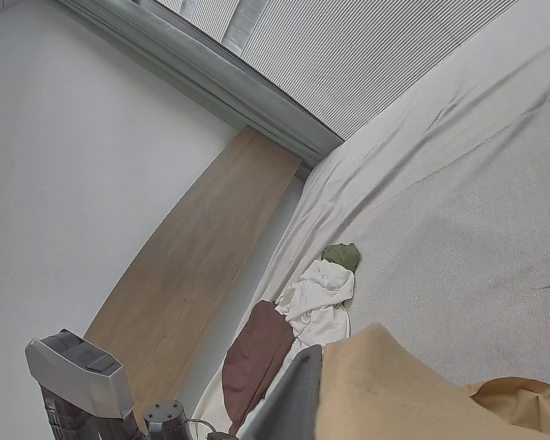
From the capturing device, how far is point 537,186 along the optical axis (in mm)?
236

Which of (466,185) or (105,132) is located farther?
(105,132)

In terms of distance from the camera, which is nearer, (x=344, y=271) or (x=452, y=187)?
(x=452, y=187)

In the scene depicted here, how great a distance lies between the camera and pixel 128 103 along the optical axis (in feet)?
4.267

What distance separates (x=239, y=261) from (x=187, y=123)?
83.3 cm

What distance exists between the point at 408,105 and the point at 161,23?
131.7 centimetres

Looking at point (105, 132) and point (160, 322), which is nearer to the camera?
point (160, 322)

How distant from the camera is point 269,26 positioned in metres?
1.124

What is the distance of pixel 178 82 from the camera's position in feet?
4.664

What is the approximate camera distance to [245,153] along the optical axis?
55.47 inches

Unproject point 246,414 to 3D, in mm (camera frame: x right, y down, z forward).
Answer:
(-78, 433, 517)

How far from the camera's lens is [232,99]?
1351 millimetres

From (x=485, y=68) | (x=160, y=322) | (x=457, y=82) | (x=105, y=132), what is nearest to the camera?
(x=485, y=68)

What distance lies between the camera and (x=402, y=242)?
452mm

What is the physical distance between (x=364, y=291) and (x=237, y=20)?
1.405 metres

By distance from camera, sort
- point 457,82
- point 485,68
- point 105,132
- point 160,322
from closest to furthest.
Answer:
point 485,68
point 457,82
point 160,322
point 105,132

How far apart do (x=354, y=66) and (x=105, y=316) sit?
1476 millimetres

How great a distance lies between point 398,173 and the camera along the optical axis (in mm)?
602

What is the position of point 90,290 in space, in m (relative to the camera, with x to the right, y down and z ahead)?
(-0.718, 0.268, 0.915)

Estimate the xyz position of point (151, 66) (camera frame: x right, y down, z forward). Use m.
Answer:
(-0.768, -0.896, 1.393)

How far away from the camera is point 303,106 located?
1.380 meters

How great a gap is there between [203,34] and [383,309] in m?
1.622

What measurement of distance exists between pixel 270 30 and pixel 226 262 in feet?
3.700
